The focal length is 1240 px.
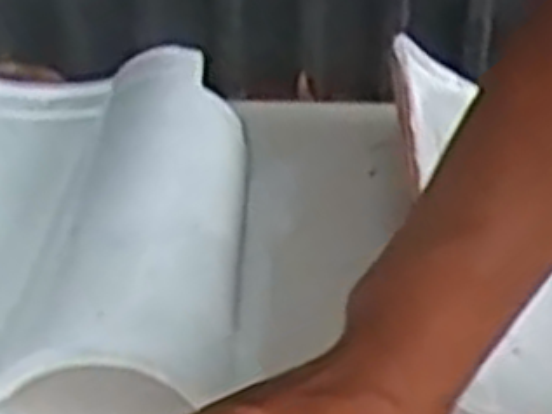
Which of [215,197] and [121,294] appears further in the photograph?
[215,197]

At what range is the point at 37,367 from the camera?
67.4cm

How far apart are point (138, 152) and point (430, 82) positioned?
0.689ft

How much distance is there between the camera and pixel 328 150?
90.0cm

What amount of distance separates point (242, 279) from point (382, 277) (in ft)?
1.107

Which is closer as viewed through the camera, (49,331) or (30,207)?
(49,331)

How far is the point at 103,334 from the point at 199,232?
123 millimetres

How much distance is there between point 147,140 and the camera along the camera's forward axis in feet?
2.812

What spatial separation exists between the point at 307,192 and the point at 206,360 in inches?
7.62

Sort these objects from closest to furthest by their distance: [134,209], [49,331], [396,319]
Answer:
[396,319] < [49,331] < [134,209]

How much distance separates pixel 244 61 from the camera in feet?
3.366

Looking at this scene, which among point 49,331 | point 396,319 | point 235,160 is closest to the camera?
point 396,319

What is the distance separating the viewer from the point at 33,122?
0.906 m

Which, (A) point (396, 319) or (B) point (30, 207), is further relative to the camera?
(B) point (30, 207)

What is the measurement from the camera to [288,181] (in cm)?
86.1

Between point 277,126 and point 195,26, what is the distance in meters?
0.157

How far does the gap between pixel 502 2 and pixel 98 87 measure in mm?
312

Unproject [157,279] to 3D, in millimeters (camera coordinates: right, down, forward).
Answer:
(-71, 44, 748)

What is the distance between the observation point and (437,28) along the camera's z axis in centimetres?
96.2

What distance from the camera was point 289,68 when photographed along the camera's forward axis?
1.034 meters

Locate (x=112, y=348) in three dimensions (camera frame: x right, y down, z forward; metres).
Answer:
(-0.091, 0.079, 0.686)

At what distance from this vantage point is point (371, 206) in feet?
2.839

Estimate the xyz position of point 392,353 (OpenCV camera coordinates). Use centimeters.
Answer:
(4.0, 5.1, 42.8)
